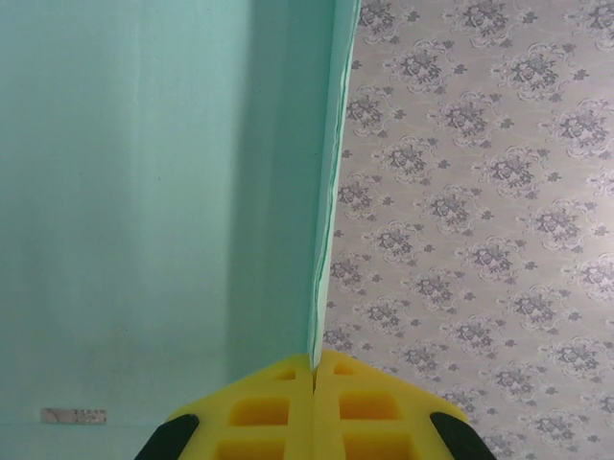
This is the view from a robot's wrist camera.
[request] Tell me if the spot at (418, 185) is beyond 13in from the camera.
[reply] yep
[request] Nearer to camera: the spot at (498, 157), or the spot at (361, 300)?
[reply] the spot at (498, 157)
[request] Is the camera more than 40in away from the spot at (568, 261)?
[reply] nope
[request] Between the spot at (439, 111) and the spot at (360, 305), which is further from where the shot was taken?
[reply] the spot at (360, 305)
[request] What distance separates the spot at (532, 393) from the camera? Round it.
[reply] 21in
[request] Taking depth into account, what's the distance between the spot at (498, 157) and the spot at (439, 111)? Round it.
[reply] 4in
